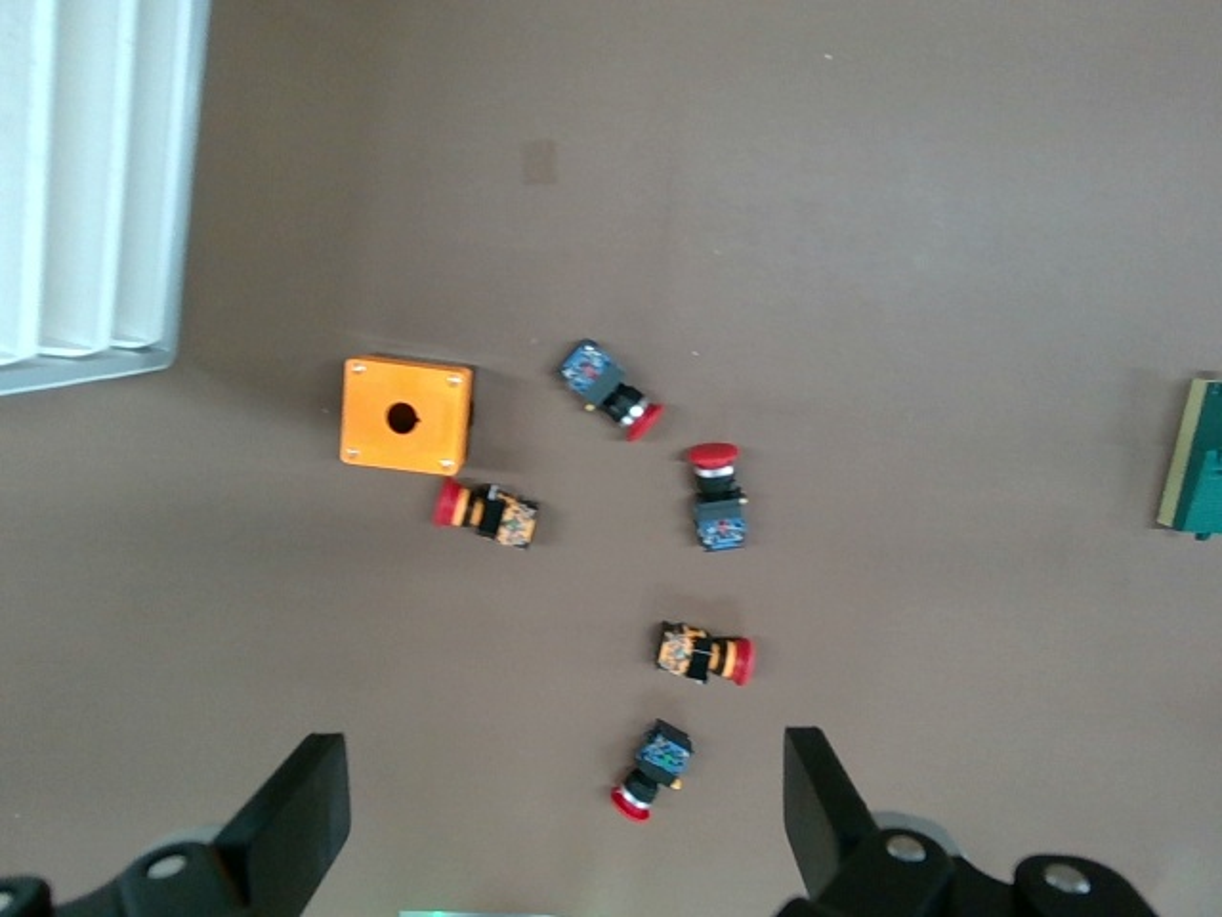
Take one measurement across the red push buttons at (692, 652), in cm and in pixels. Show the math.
Real span: about 7.8 cm
Endpoints: (658, 644), (753, 667)
Apparent span = sqrt((753 - 658)^2 + (667 - 644)^2) = 98 px
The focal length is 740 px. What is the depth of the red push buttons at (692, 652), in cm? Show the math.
Depth = focal length * real span / apparent span = 740 * 7.8 / 98 = 58.9 cm
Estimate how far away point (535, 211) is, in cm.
52.9
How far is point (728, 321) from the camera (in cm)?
55.2
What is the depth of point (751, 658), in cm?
59.2
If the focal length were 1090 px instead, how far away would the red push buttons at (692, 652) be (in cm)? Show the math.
Depth = focal length * real span / apparent span = 1090 * 7.8 / 98 = 86.8 cm
